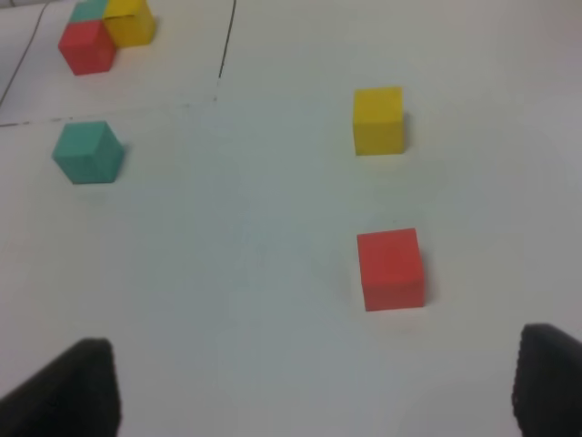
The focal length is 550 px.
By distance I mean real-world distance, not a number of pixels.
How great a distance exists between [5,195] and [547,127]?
1.589ft

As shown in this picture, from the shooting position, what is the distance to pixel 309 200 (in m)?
0.461

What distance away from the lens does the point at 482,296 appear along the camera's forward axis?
38.7 centimetres

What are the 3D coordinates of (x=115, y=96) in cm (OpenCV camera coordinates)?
(-18.6, -12.8, 58.3)

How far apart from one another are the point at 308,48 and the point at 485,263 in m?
0.307

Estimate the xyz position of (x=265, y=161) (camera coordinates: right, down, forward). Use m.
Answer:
(-0.025, -0.052, 0.496)

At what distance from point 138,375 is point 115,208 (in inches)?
6.31

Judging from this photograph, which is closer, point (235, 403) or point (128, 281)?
point (235, 403)

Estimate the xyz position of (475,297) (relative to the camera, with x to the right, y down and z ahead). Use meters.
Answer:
(0.127, 0.054, 0.387)

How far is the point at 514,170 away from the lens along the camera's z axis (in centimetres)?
45.0

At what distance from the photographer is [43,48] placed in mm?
658

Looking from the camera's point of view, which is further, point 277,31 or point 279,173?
point 277,31

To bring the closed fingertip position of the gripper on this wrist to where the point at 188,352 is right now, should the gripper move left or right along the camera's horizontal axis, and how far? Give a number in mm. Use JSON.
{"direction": "left", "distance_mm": 76}

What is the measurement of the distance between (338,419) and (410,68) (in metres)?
0.345

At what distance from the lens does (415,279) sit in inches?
14.16

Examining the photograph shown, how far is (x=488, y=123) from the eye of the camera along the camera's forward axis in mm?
486

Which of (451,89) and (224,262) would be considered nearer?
(224,262)

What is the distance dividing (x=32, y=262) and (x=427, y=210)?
32.6cm

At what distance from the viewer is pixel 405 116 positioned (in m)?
0.505

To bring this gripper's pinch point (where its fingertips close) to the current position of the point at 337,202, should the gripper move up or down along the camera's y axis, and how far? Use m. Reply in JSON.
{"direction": "up", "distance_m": 0.044}

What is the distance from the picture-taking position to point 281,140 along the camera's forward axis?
51.0cm

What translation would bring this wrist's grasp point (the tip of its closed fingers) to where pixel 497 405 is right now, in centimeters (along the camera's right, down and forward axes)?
(12.3, 8.4, 22.1)

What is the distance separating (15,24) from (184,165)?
0.372 meters

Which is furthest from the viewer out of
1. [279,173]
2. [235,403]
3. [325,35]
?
[325,35]

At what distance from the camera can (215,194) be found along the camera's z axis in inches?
18.94

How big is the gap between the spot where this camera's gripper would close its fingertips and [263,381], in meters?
0.265

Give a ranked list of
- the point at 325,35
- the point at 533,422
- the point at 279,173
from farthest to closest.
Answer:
1. the point at 325,35
2. the point at 279,173
3. the point at 533,422
